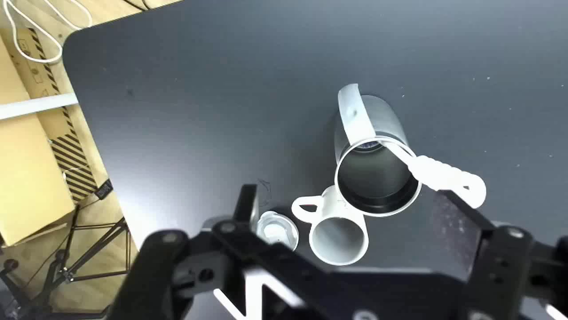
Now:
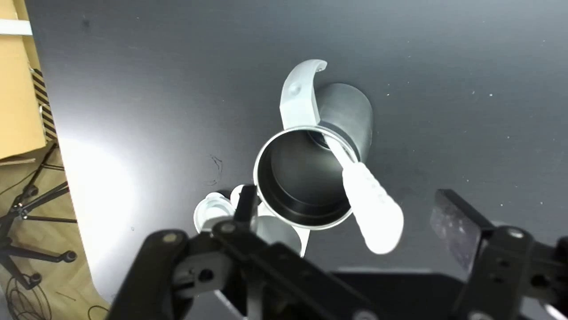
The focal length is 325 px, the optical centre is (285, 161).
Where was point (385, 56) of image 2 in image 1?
[394, 66]
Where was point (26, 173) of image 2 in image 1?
[57, 240]
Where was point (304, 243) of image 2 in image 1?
[366, 234]
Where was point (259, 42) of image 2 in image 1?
[285, 76]
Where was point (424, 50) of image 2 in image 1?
[426, 54]
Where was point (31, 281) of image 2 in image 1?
out of view
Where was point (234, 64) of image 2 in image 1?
[267, 99]
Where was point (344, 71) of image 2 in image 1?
[362, 85]
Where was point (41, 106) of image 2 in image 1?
[66, 172]
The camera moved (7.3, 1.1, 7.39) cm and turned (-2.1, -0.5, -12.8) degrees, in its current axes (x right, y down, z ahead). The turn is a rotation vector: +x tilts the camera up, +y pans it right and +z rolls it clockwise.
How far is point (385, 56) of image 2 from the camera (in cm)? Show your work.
Match in image 1: (394, 66)
Lens distortion: small
Without the rotation = (394, 66) rotated by (2.1, 0.5, 12.8) degrees = (418, 80)
Disparity in x = 418 - 385 = 33 px
Pixels from centre = 418 - 285 = 133 px
Depth = (focal length * move right - pixels from centre * move ahead) / disparity = (325 * 7.3 - 133 * 7.39) / 33 = (2372.5 - 982.87) / 33 = 1389.63 / 33 = 42.1 cm
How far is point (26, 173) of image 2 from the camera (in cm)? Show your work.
Match in image 1: (57, 240)
Lens distortion: small
Without the rotation = (57, 240) rotated by (2.1, 0.5, 12.8) degrees = (52, 176)
Disparity in x = 52 - 26 = 26 px
Pixels from centre = 52 - 285 = -233 px
Depth = (focal length * move right - pixels from centre * move ahead) / disparity = (325 * 7.3 - (-233) * 7.39) / 26 = (2372.5 - (-1721.87)) / 26 = 4094.37 / 26 = 157.5 cm
